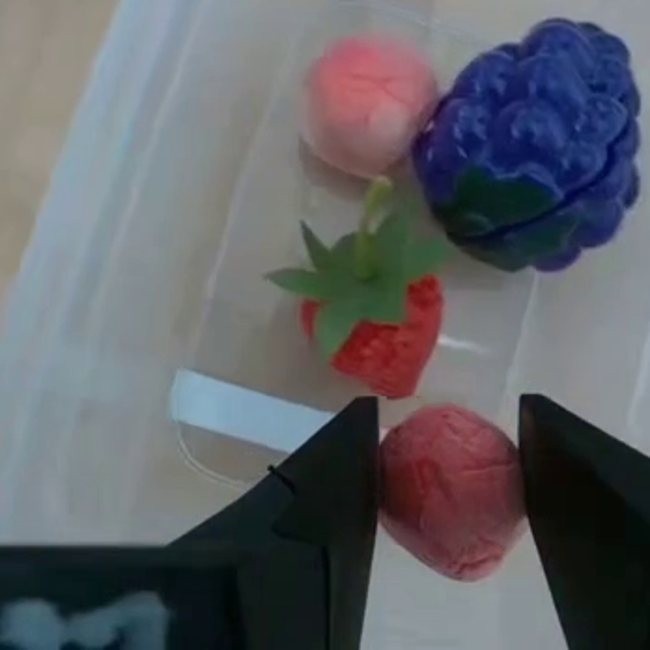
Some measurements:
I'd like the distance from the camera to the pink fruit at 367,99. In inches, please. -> 5.1 in
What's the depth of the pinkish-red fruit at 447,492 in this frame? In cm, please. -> 9.3 cm
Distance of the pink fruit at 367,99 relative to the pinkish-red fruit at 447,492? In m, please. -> 0.084 m
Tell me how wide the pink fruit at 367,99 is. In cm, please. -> 2.8 cm
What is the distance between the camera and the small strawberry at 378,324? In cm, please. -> 12.4 cm
